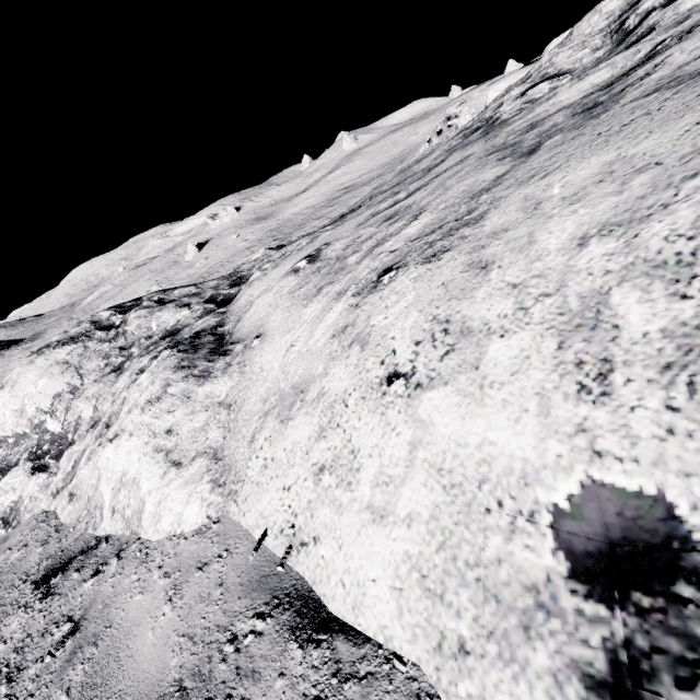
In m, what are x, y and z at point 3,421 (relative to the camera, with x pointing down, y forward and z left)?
(1.30, 6.37, 6.30)

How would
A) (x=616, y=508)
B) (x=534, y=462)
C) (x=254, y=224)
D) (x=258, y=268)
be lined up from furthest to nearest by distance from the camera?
1. (x=254, y=224)
2. (x=258, y=268)
3. (x=534, y=462)
4. (x=616, y=508)

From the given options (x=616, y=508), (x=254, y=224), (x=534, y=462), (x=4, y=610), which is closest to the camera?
(x=616, y=508)

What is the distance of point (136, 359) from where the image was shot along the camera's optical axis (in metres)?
6.34

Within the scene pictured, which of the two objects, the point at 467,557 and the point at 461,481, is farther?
the point at 461,481

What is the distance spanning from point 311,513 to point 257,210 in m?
76.8

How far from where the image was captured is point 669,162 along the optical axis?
79.1 inches

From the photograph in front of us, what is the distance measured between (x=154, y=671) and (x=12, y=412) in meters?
6.45

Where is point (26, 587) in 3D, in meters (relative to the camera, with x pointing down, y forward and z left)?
(2.52, 3.71, 3.43)

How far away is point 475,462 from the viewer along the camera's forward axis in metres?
1.79

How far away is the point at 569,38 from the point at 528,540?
414 inches

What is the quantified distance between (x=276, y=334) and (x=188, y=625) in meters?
2.79

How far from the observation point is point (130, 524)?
11.5 feet

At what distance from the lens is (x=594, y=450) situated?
1.47m

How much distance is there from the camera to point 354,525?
2.09 m

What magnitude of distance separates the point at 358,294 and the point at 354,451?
1.66 metres

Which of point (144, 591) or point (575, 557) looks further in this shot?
point (144, 591)

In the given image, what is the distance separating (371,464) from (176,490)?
2186 millimetres

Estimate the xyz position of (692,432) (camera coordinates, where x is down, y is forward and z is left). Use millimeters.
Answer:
(302, 1280, -1254)

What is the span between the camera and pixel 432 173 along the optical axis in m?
5.89

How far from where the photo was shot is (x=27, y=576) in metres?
3.88

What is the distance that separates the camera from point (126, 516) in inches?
141

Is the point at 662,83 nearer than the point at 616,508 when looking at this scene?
No
